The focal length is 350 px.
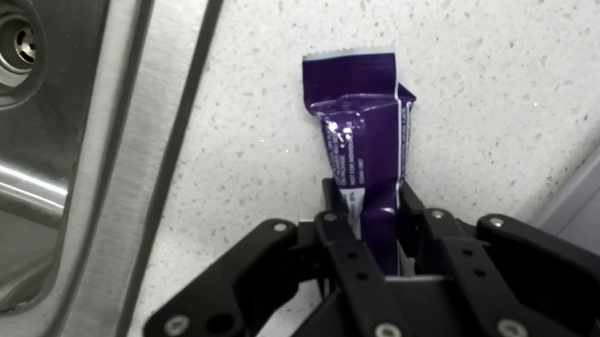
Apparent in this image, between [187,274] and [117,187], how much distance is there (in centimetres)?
5.9

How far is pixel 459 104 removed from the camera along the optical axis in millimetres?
159

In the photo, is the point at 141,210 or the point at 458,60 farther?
the point at 141,210

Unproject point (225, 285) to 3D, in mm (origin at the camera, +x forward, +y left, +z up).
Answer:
(93, 20, -31)

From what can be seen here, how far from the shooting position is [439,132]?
0.536 feet

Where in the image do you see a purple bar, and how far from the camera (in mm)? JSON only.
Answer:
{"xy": [374, 139], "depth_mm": 138}

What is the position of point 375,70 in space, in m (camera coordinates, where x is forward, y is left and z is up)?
(0.138, -0.030, 0.039)

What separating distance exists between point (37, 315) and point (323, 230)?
19.5 cm

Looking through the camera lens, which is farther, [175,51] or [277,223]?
[175,51]

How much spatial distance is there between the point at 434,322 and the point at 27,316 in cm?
23.3

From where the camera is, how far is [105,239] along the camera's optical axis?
185 mm

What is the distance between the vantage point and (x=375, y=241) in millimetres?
152

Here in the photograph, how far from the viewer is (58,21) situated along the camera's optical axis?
287 millimetres

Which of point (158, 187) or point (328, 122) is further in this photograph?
point (158, 187)

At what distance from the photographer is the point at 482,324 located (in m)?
0.071

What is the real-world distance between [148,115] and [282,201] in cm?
7.7

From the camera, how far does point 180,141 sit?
17.1 centimetres

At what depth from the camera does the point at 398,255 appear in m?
0.156
